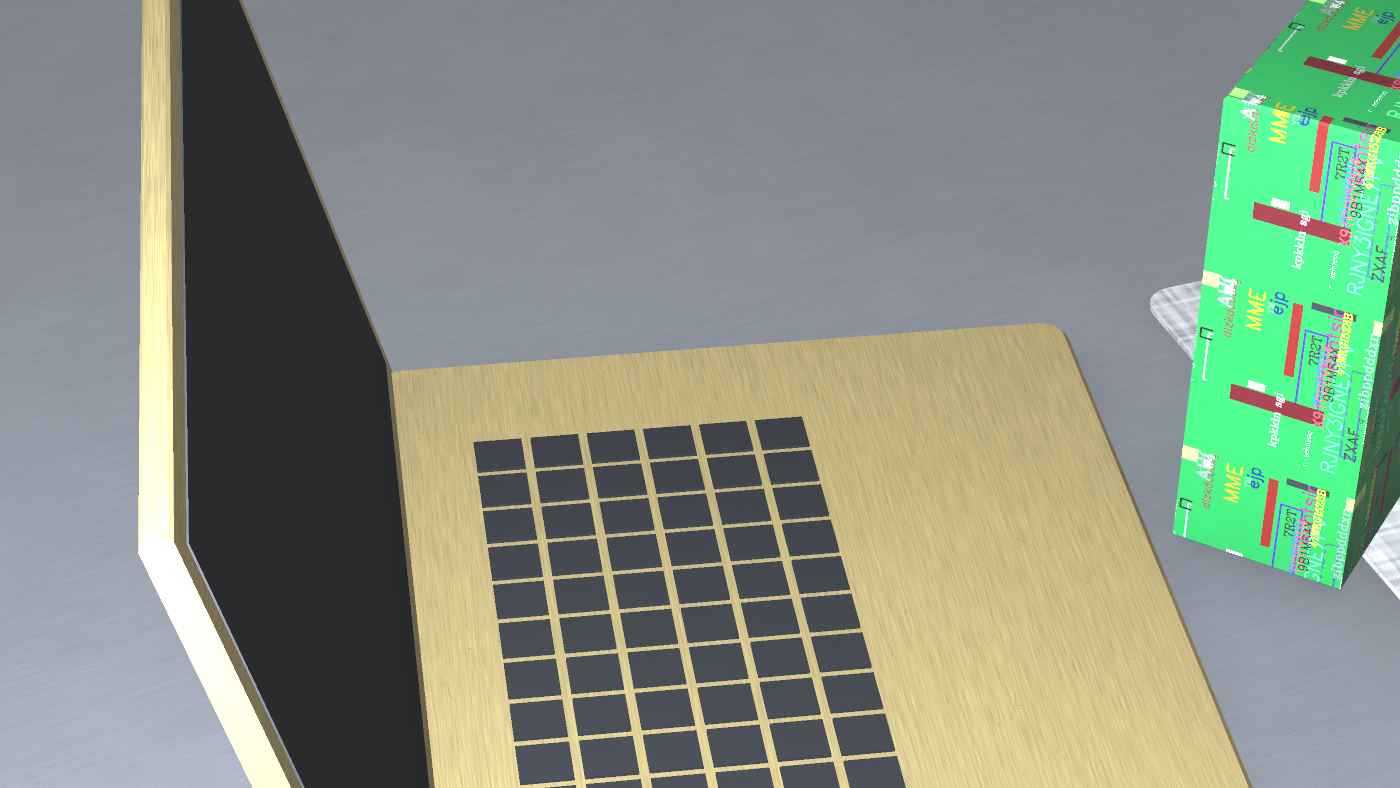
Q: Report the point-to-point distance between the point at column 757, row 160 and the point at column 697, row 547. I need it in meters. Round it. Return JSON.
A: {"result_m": 0.26}
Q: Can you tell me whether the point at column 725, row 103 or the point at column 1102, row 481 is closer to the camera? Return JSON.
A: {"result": "point at column 1102, row 481"}
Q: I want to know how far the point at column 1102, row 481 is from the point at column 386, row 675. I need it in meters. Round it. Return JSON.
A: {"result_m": 0.27}
